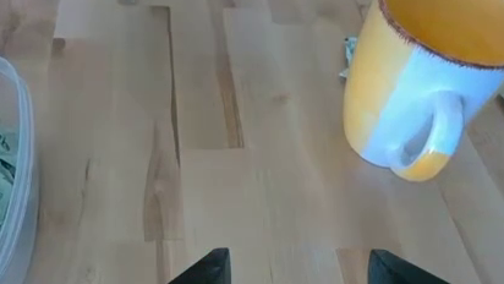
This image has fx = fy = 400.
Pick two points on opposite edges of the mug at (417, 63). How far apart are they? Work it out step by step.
True span ~ 7.6 cm
Edge pixels: (365, 23), (477, 111)
Span in the image = sqrt((477 - 365)**2 + (111 - 23)**2) = 142 px
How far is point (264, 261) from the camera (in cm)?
22.8
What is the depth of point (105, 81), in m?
0.281
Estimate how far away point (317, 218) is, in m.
0.248
